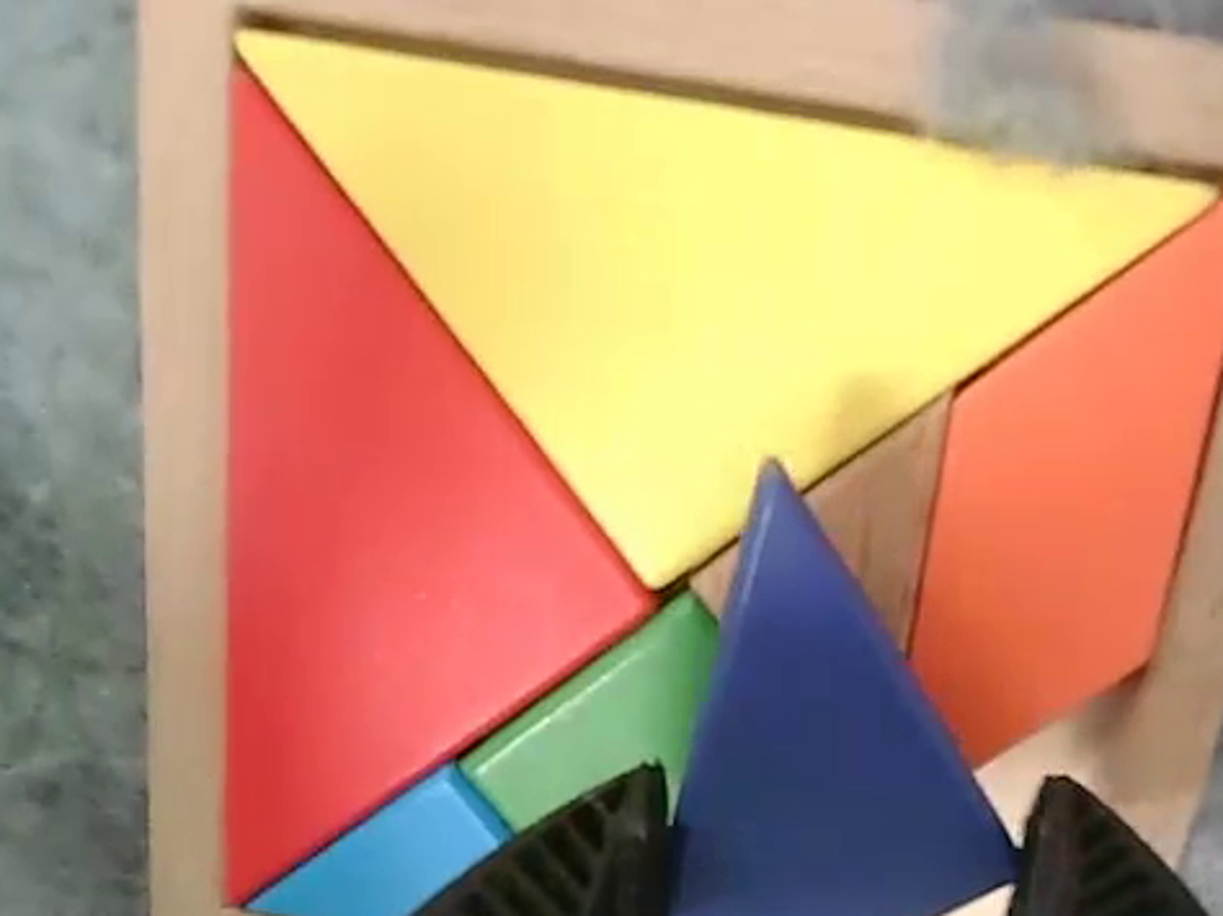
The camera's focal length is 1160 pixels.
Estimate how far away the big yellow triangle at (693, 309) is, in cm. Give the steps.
Real size ≈ 4.7 cm
Edges: (649, 583), (727, 107)
Size in the image = √((727 − 649)² + (583 − 107)²) = 482 px
Distance = focal length × real size / size in the image = 1160 × 4.7 / 482 = 11.3 cm
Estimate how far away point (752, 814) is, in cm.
11.3
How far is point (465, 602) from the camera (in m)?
0.127
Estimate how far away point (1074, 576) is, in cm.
12.0
